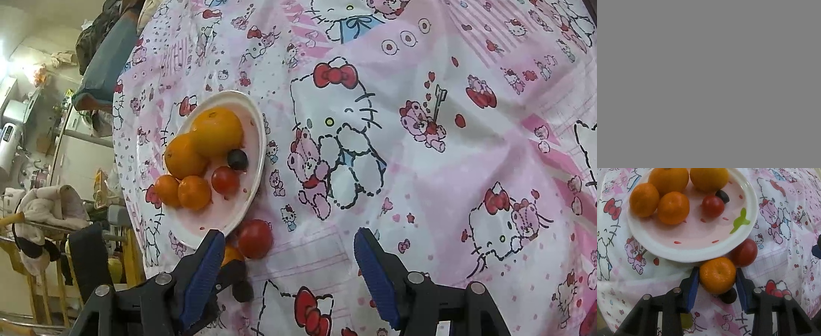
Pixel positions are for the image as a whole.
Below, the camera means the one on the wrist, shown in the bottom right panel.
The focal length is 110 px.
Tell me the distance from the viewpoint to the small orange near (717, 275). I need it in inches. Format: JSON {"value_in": 4}
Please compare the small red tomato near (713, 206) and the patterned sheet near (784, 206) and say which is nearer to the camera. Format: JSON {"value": "small red tomato"}
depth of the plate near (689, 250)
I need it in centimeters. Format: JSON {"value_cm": 12}
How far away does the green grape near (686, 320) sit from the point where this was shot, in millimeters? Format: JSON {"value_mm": 96}
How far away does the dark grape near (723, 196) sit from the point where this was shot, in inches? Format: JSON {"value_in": 6}
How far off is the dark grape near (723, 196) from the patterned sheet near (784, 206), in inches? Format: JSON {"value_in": 5}
